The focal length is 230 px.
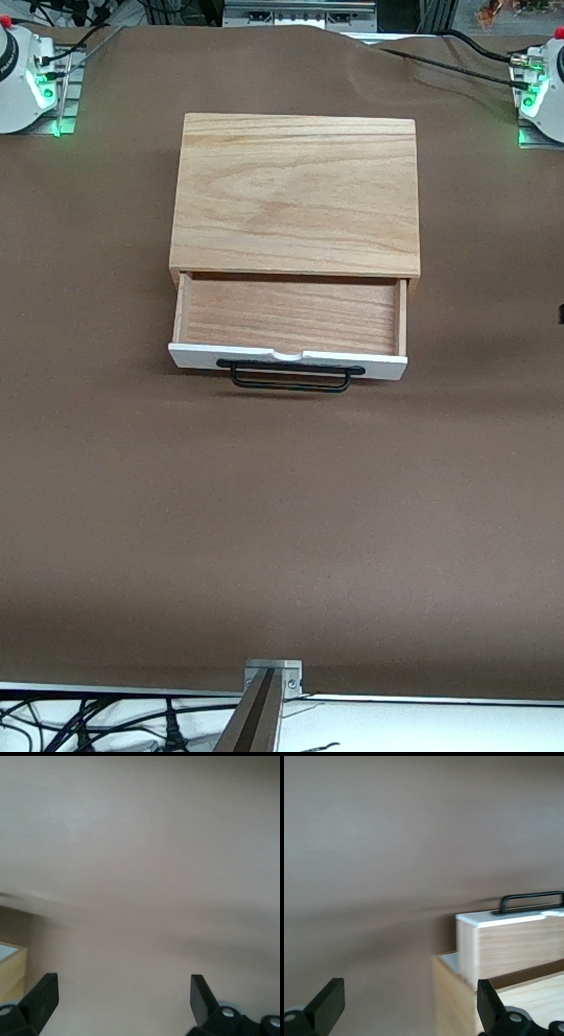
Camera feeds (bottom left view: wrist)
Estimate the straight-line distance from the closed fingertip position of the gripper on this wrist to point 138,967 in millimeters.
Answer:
365

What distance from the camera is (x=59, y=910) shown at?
1.677 ft

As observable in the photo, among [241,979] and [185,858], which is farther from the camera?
[241,979]

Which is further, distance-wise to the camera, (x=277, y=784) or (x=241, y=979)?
(x=241, y=979)

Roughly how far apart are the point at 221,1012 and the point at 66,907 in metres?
0.453

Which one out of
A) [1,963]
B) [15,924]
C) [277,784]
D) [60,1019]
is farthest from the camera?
[60,1019]

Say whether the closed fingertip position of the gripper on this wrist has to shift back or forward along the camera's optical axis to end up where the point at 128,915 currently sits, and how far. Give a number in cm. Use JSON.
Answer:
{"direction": "forward", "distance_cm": 32.9}

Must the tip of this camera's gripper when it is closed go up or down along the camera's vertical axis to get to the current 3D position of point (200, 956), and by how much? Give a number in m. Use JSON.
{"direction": "down", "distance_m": 0.073}

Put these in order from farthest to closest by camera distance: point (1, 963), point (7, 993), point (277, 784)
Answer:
point (7, 993)
point (1, 963)
point (277, 784)

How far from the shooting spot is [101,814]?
0.461m

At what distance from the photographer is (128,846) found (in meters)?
0.466

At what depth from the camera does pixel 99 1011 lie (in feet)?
1.798

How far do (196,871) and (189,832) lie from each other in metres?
0.078

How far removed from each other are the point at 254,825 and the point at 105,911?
13.73 inches

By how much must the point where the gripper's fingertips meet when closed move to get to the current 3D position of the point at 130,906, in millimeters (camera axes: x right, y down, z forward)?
(-11, -37, 326)

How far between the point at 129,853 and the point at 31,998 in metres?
0.381

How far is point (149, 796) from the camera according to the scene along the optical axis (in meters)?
0.443

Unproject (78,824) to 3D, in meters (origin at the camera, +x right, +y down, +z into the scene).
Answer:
(-0.128, -0.149, 0.470)

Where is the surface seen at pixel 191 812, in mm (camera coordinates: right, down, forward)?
(101, -162, 439)

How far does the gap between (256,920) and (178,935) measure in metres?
0.164

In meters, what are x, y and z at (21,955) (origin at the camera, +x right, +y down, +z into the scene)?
(-0.276, 0.139, 0.522)

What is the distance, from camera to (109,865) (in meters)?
0.478

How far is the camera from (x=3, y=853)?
0.503 m

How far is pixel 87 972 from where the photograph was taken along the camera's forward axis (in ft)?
1.746

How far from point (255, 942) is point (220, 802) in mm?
295

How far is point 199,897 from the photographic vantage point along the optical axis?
0.467 m

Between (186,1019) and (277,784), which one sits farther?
(186,1019)
